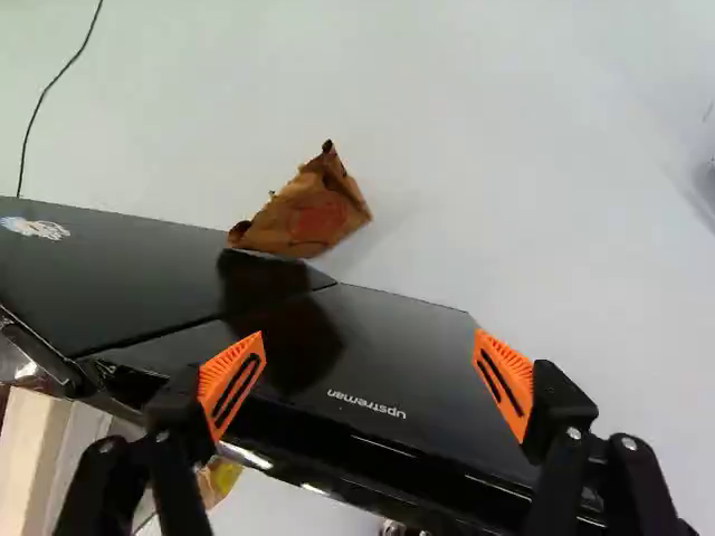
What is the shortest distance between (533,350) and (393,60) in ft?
3.705

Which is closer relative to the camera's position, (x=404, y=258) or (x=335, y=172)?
(x=335, y=172)

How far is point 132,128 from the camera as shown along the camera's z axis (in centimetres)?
114.6

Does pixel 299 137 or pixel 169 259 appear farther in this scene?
pixel 299 137

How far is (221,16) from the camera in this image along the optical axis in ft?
3.439

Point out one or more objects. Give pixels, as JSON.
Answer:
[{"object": "door", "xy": [392, 351]}]

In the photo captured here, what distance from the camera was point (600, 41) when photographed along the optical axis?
837 mm

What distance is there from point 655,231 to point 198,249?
4.366 feet

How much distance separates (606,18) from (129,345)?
1485 millimetres

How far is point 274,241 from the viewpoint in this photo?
80.4 centimetres

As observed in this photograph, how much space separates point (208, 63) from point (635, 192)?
64.96 inches

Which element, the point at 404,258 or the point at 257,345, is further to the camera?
the point at 404,258

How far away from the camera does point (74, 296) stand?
271 millimetres

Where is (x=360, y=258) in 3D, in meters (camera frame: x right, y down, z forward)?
(-0.028, -0.081, 0.996)

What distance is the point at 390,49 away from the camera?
0.946 metres

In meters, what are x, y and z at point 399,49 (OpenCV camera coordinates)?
(0.112, -0.824, 0.941)

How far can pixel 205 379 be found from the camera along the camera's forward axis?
0.430 ft

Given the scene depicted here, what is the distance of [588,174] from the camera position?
0.865m
